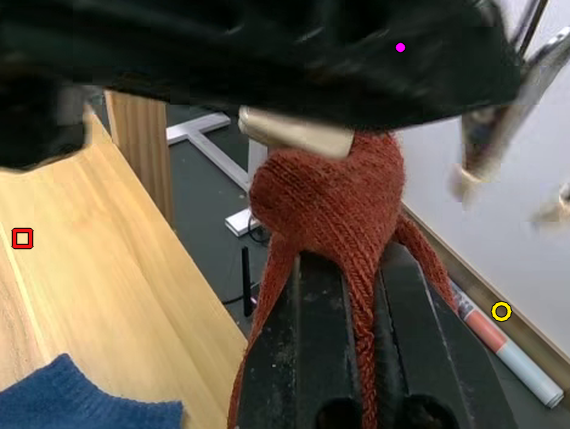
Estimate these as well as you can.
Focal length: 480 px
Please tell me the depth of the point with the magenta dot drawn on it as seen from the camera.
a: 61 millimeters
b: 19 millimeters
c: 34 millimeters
a

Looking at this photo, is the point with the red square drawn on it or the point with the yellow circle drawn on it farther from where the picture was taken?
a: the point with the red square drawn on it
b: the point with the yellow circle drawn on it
b

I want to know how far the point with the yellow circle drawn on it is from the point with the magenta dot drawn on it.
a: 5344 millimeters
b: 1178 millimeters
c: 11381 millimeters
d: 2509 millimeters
b

